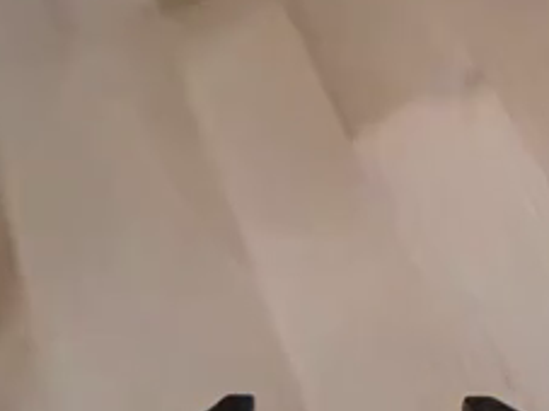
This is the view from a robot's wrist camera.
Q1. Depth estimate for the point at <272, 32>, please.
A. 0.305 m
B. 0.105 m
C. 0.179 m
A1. A.

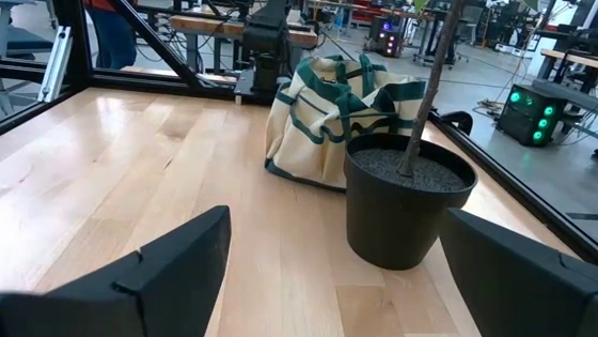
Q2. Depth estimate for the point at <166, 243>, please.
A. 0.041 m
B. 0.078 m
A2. B.

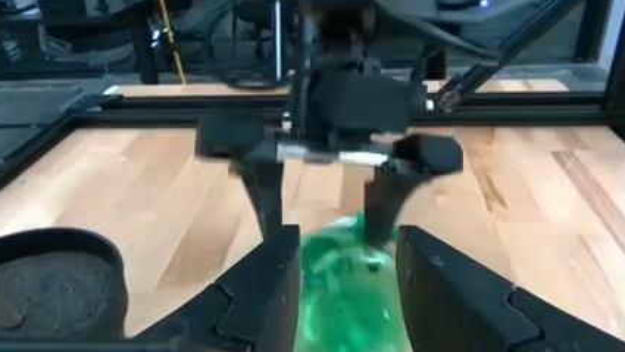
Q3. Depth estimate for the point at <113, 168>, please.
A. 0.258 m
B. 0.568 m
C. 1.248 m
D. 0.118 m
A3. B.

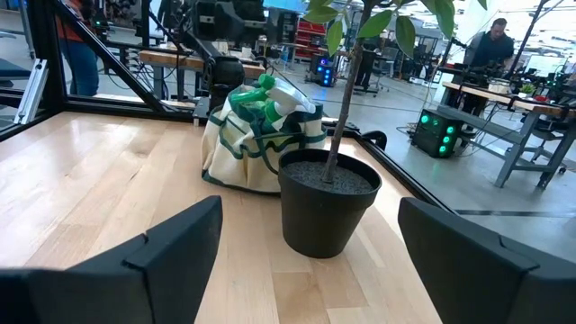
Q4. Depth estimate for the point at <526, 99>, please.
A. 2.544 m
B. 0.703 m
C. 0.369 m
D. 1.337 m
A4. A.

